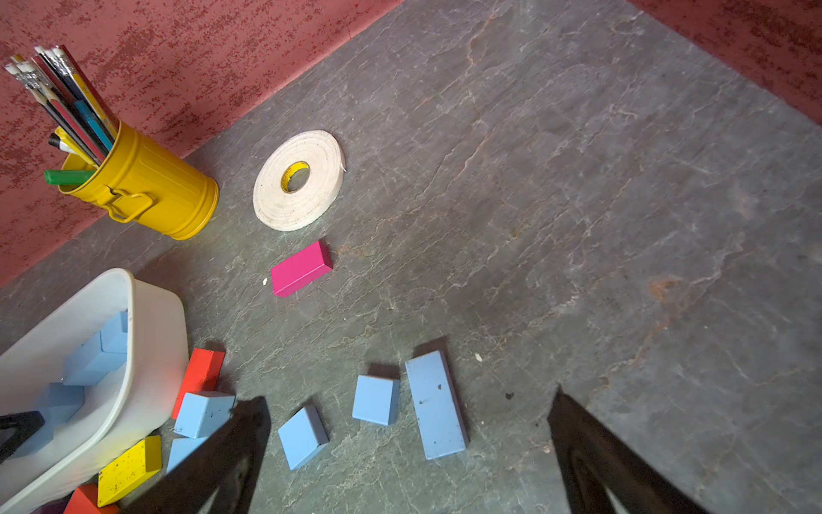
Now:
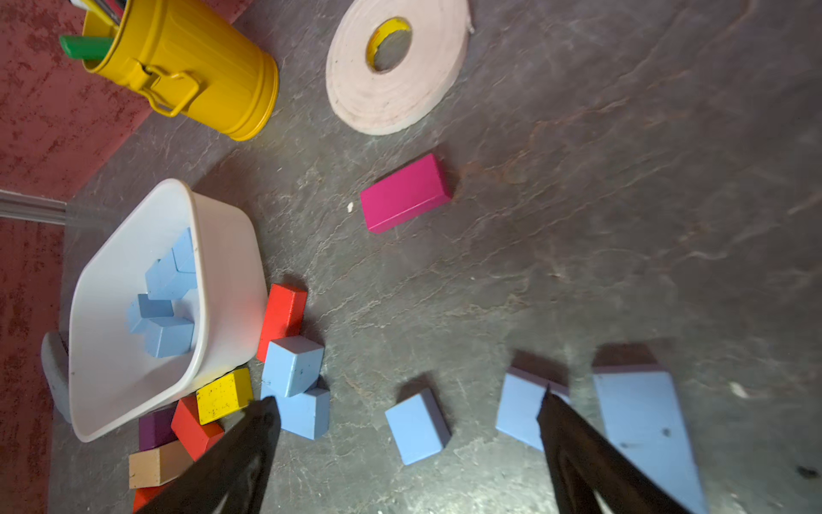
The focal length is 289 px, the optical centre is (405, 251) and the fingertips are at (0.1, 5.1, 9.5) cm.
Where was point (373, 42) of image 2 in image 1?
[287, 174]
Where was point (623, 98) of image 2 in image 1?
[419, 206]
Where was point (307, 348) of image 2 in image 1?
[219, 395]
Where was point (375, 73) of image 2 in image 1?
[286, 192]
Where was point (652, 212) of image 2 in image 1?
[435, 265]
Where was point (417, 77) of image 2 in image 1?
[312, 195]
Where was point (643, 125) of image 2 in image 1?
[428, 220]
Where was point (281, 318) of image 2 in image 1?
[198, 374]
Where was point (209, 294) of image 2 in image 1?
[136, 356]
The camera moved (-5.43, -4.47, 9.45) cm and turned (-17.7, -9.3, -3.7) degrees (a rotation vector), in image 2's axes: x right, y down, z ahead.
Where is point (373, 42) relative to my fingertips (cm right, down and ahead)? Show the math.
In image 1: (287, 174)
Lens distortion: small
Corrected for the turn = (287, 174) rotated by (17.7, 9.3, 3.7) degrees = (335, 66)
Shift in x = 335 − 373 = -38 px
Pixels from centre = 335 − 405 = -70 px
Depth = (focal length × move right − pixels from centre × move ahead) / shift = (289 × (-5.43) − (-70) × 9.45) / (-38) = (-1569.27 − (-661.5)) / (-38) = -907.77 / (-38) = 23.9 cm
Right of the camera ≈ -2.6 cm
Down from the camera ≈ -16.2 cm
Offset = (right, down, depth) − fingertips = (-2.6, -16.2, 23.9) − (0.1, 5.1, 9.5) = (-2.7, -21.3, 14.4) cm
Between the fingers? no
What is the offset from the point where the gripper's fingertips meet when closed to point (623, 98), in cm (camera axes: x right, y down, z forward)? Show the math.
In image 1: (419, 206)
Lens distortion: small
Corrected for the turn = (419, 206) rotated by (17.7, 9.3, 3.7) degrees = (478, 107)
Shift in x = 478 − 623 = -145 px
Pixels from centre = 478 − 405 = 73 px
Depth = (focal length × move right − pixels from centre × move ahead) / shift = (289 × (-5.43) − 73 × 9.45) / (-145) = (-1569.27 − 689.85) / (-145) = -2259.12 / (-145) = 15.6 cm
Right of the camera ≈ 11.8 cm
Down from the camera ≈ -7.7 cm
Offset = (right, down, depth) − fingertips = (11.8, -7.7, 15.6) − (0.1, 5.1, 9.5) = (11.7, -12.8, 6.1) cm
Between the fingers? no
